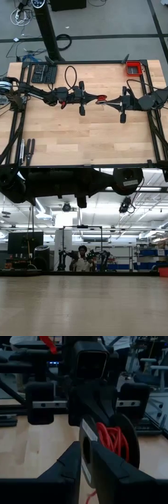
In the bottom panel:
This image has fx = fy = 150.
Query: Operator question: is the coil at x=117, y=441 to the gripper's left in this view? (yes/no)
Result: No.
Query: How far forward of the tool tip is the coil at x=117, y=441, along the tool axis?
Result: That'd be 0.033 metres.
